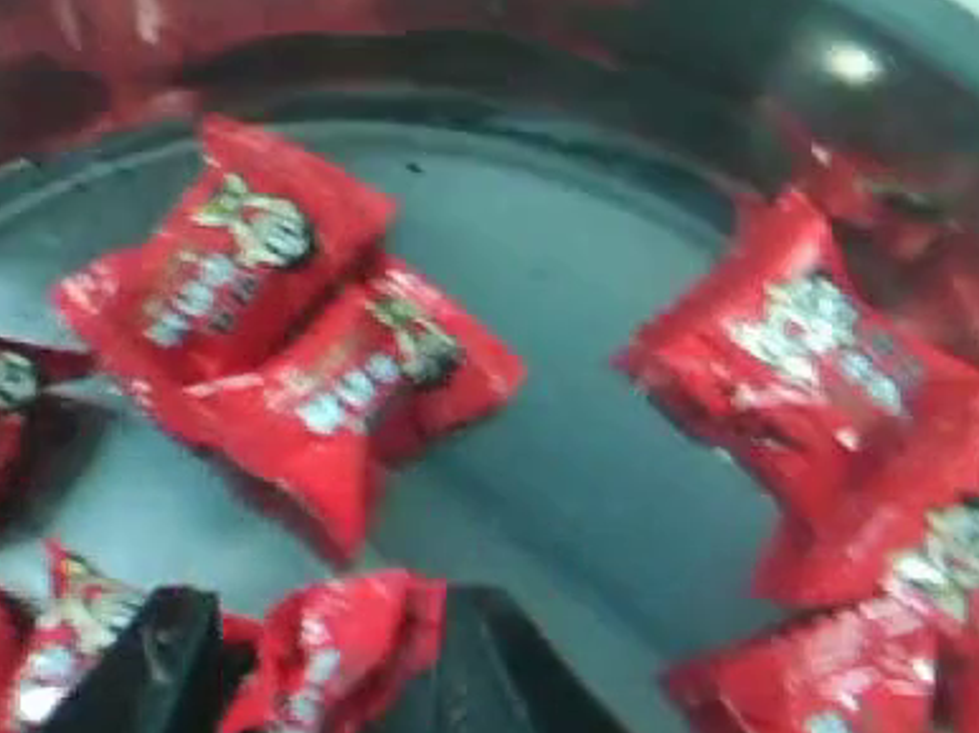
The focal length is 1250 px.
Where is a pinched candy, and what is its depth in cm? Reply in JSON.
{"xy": [769, 358], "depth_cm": 16.3}
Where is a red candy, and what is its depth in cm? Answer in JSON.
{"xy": [391, 369], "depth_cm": 15.6}
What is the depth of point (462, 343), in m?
0.167
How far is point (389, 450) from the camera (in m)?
0.160
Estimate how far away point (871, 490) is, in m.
0.160
